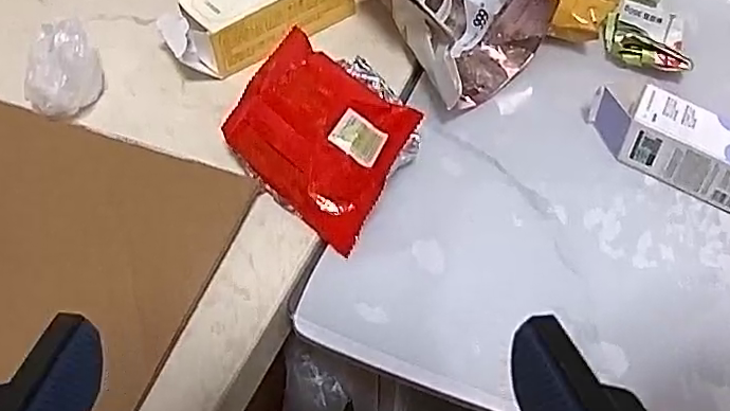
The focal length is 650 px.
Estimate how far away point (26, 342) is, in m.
0.327
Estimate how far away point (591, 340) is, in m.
0.314
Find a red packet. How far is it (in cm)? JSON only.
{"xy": [325, 136], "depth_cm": 36.1}
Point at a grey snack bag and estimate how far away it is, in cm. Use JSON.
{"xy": [462, 6], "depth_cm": 43.6}
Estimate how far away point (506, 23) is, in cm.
42.9
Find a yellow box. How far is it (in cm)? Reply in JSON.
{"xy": [267, 3], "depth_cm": 45.9}
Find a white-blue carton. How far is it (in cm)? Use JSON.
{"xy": [685, 146], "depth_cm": 36.3}
